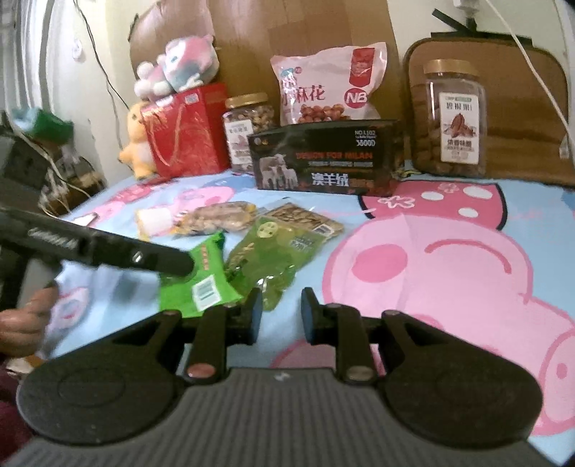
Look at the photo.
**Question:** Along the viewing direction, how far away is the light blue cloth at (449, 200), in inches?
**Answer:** roughly 10.2 inches

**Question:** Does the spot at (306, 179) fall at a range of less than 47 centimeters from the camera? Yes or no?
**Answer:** yes

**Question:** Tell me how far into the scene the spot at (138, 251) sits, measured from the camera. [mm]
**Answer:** roughly 145 millimeters

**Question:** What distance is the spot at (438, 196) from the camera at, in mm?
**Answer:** roughly 273 millimeters

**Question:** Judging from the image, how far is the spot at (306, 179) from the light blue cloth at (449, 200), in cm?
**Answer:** roughly 18.1 centimeters

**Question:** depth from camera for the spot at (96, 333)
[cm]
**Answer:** roughly 17.4 centimeters

